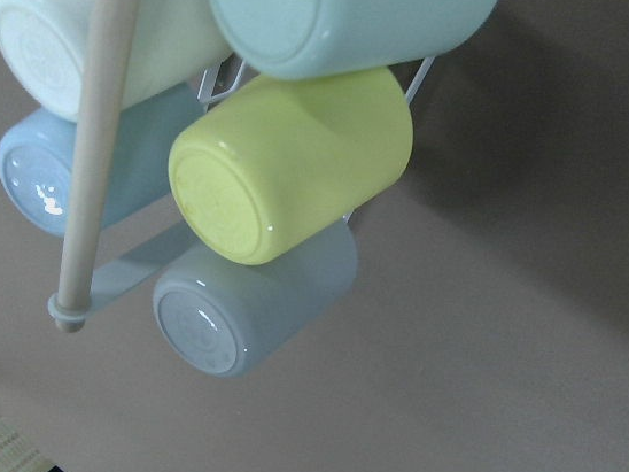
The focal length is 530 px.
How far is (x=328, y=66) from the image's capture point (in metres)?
0.160

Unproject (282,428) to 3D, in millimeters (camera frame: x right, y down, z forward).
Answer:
(-30, 183, 507)

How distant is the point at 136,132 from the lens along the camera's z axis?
223 millimetres

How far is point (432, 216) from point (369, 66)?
17.4 cm

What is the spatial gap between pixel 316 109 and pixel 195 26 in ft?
0.175

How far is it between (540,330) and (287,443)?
285 millimetres

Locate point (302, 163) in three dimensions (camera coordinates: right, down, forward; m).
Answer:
(-0.004, -0.024, 0.177)

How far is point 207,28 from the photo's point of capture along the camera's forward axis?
0.642 feet

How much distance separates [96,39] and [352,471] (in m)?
0.436

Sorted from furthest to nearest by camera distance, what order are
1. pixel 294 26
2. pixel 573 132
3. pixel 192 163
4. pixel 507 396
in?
pixel 507 396 > pixel 573 132 > pixel 192 163 > pixel 294 26

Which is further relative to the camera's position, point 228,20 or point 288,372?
point 288,372

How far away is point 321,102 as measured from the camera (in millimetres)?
185

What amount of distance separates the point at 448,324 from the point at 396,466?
0.164 meters

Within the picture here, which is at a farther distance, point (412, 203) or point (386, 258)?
point (386, 258)

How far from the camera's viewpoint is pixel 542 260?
0.310 m

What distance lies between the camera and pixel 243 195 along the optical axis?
0.173 m

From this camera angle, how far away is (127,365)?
0.591m

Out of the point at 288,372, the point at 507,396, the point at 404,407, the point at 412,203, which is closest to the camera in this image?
the point at 412,203

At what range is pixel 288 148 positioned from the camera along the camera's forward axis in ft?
0.577

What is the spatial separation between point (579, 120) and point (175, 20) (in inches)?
7.91

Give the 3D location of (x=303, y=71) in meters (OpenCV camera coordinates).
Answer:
(-0.003, -0.049, 0.161)

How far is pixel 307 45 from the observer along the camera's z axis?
15.2 centimetres

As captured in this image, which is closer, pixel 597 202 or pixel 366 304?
pixel 597 202
